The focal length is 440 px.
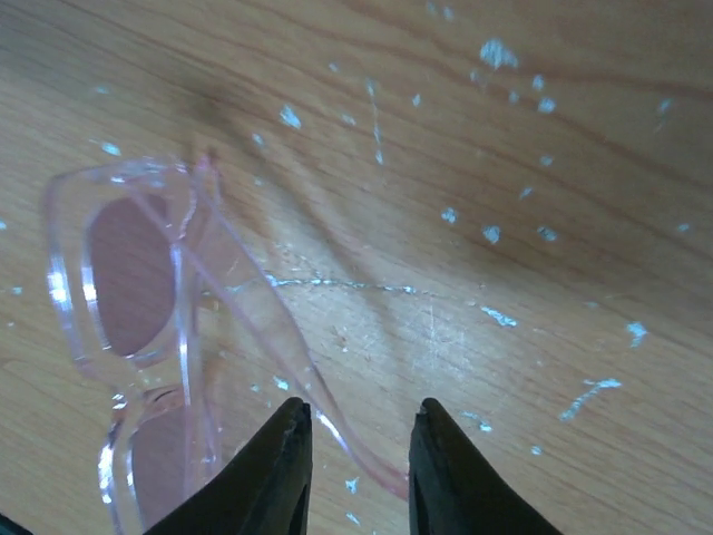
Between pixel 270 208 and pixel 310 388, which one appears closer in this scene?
pixel 270 208

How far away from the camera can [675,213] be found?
0.101 metres

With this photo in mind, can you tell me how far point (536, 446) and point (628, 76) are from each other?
0.106 metres

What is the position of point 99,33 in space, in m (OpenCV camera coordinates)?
(-0.078, -0.071, 0.132)

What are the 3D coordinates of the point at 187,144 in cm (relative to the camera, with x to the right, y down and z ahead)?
(-5.3, -3.8, 13.6)

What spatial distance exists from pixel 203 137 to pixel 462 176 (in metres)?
0.079

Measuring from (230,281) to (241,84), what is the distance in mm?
63

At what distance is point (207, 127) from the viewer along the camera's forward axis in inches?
5.17

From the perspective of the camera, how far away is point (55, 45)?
0.453 ft

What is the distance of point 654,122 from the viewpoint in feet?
0.316

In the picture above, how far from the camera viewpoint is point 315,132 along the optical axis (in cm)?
12.2

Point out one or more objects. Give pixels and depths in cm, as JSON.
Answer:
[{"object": "sunglasses", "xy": [146, 323], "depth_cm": 16.9}]

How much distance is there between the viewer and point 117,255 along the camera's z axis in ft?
0.529

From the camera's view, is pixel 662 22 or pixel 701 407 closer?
pixel 662 22

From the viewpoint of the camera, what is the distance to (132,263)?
0.161 metres

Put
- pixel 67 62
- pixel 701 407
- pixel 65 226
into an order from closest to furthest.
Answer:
pixel 701 407
pixel 67 62
pixel 65 226

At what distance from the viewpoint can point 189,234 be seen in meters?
0.148

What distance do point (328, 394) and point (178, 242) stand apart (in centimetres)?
7.4
